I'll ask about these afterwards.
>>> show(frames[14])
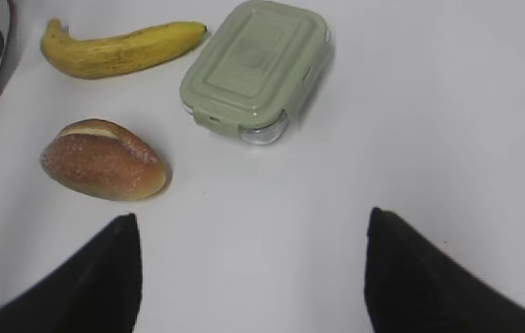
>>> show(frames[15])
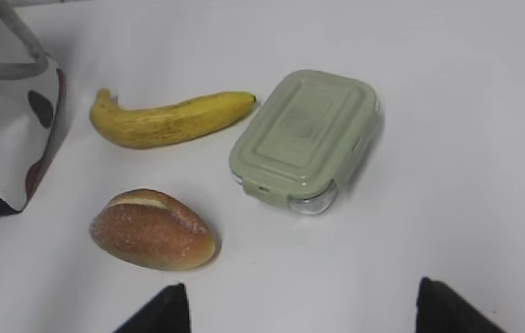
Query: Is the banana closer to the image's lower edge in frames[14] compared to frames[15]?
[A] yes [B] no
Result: B
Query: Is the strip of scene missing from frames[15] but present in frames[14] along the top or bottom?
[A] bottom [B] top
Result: A
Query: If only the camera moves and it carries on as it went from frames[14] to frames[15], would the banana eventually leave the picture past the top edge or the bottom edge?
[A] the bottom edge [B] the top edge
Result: A
